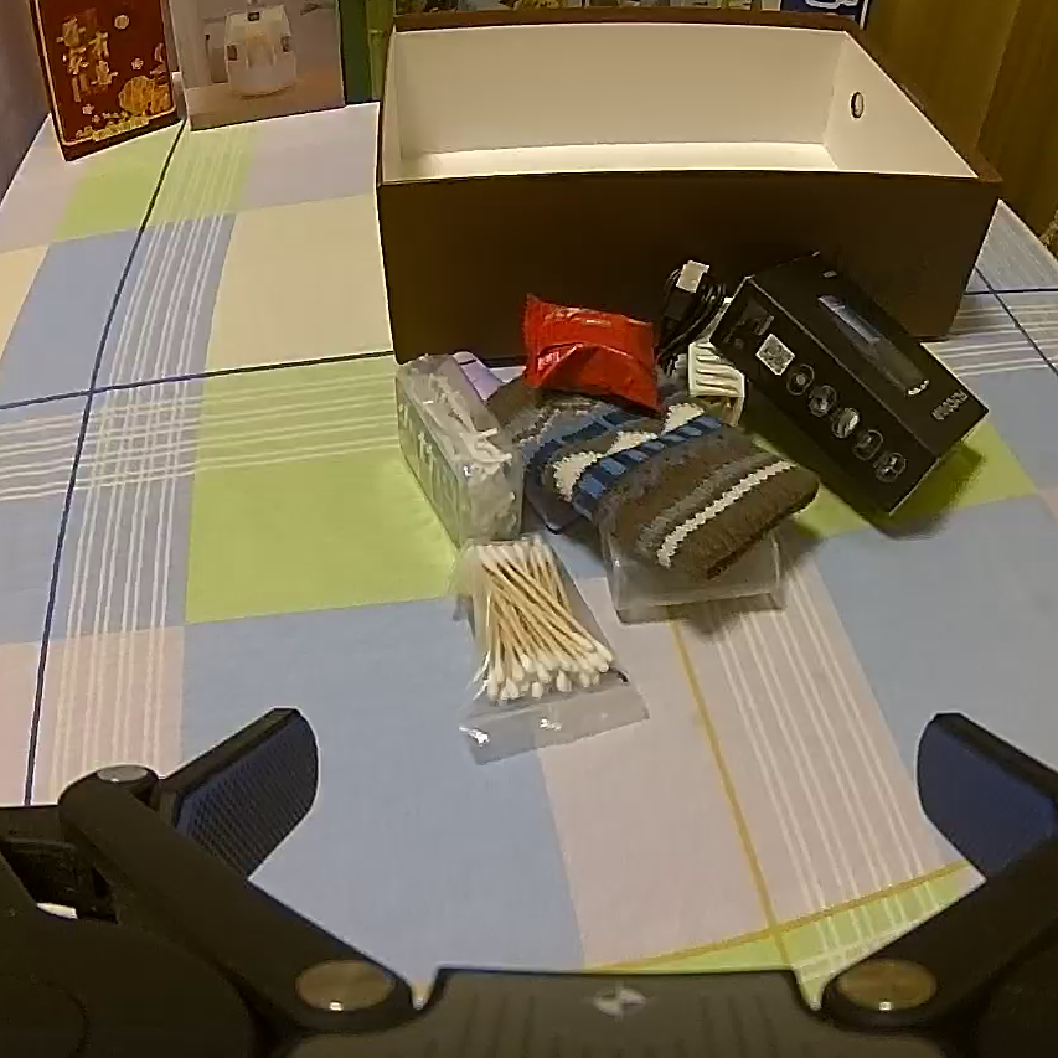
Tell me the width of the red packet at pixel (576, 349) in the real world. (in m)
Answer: That'd be about 0.039 m.
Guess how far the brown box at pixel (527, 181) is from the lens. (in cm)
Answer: It's about 43.2 cm away.
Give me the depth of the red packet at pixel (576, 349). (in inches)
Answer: Its depth is about 16.4 in.
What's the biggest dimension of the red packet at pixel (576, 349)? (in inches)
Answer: Maybe 2.4 in.
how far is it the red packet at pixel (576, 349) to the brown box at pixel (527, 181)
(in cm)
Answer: Around 9.1 cm, point to point.
